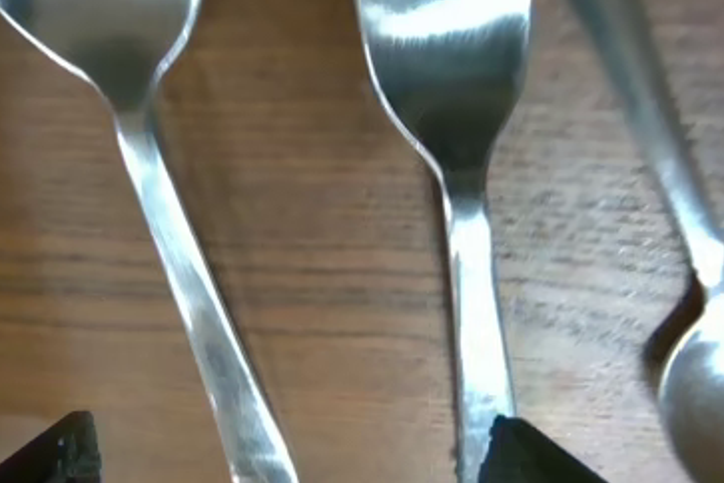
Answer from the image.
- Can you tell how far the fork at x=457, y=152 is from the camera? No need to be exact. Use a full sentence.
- The camera depth at the fork at x=457, y=152 is 0.11 meters.
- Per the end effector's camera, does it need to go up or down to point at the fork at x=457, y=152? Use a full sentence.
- In my own camera frame, to point at the fork at x=457, y=152 I have to go up.
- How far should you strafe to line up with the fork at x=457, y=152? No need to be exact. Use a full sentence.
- The lateral offset of the fork at x=457, y=152 from the gripper fingertips is 0.03 meters to the right.
